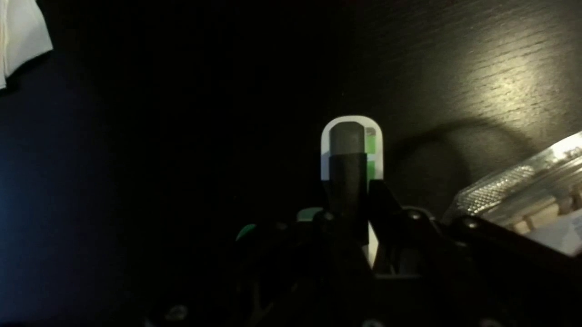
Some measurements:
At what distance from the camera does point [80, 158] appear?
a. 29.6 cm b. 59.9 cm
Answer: a.
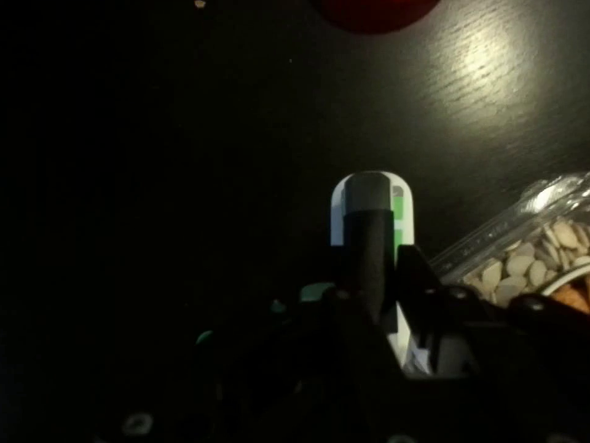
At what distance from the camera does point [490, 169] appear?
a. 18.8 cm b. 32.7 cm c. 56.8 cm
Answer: b.
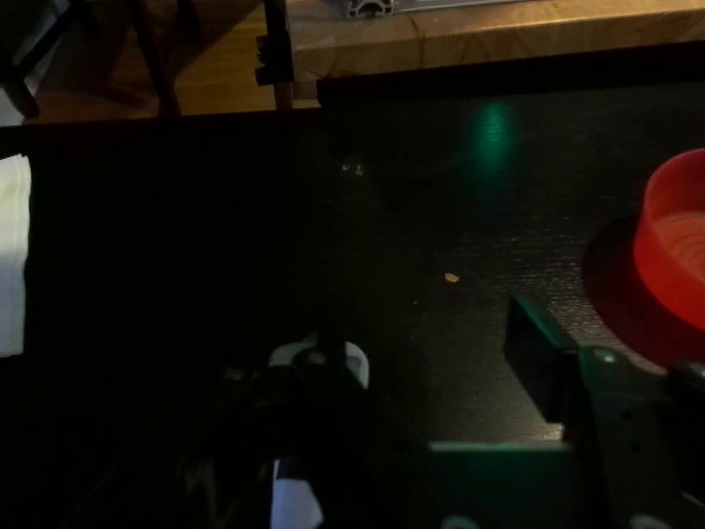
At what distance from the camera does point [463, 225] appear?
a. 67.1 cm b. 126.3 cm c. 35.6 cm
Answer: c.
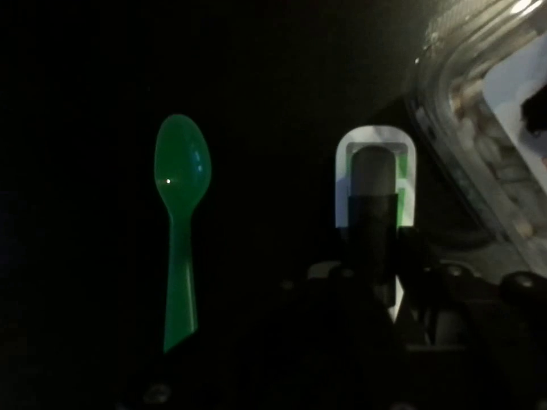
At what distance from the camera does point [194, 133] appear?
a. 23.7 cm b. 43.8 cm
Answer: a.
